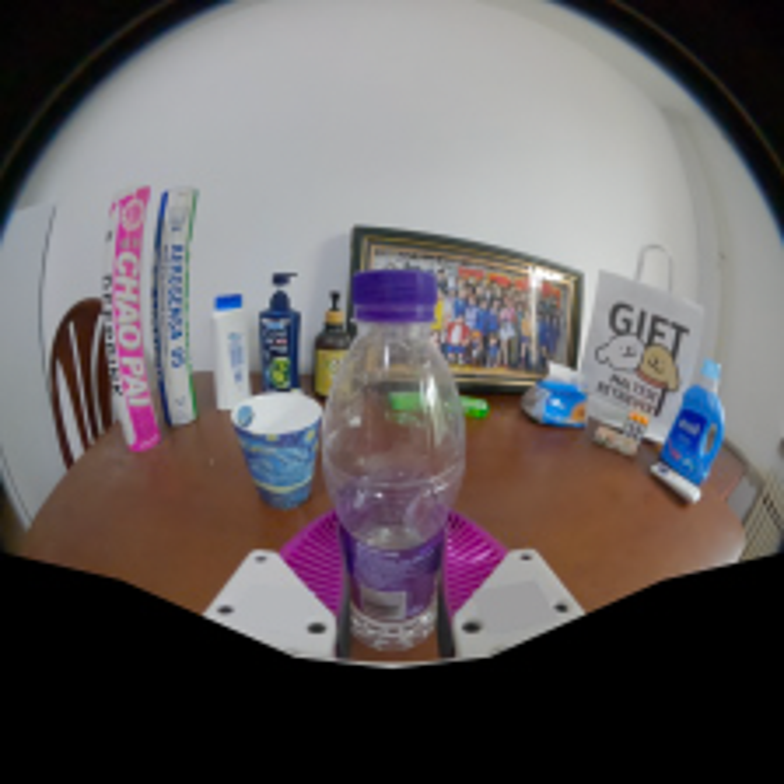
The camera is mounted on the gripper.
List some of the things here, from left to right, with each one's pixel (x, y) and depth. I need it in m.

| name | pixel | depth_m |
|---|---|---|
| white bottle | [229, 313] | 0.443 |
| blue paper cup | [278, 432] | 0.332 |
| dark blue pump bottle | [278, 323] | 0.494 |
| framed group photo | [502, 320] | 0.676 |
| blue wipes package | [558, 404] | 0.563 |

